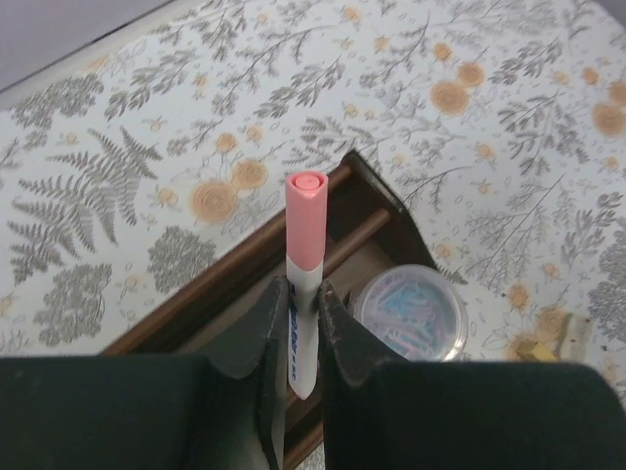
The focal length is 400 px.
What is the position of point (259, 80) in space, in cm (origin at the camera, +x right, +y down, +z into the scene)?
(-5.2, -15.1, 38.8)

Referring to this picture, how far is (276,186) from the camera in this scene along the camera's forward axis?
362 mm

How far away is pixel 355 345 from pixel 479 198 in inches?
13.58

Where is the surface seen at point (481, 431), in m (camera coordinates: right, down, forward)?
(0.012, 0.015, 0.029)

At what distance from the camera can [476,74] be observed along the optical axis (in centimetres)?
42.5

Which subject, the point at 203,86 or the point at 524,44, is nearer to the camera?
the point at 203,86

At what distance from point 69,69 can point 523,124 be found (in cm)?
45.7

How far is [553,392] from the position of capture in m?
0.031

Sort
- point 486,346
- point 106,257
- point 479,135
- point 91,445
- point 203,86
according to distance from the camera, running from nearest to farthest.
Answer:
point 91,445 < point 106,257 < point 486,346 < point 203,86 < point 479,135

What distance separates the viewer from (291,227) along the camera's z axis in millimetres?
123

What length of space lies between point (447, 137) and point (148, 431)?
1.361 feet

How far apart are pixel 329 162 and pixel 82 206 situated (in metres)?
0.222

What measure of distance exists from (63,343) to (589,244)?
484 millimetres

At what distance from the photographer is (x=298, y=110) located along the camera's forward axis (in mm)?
385

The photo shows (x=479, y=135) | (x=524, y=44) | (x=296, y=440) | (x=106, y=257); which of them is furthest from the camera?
(x=524, y=44)

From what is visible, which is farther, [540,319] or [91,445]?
[540,319]

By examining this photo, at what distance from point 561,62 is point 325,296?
1.560ft

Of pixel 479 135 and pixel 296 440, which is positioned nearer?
pixel 296 440

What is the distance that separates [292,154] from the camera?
0.373 meters

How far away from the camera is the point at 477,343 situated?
35.1 cm

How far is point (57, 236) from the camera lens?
1.065 feet

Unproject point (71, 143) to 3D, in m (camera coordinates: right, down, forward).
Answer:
(-0.215, -0.082, 0.346)

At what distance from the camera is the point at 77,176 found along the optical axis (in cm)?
33.9
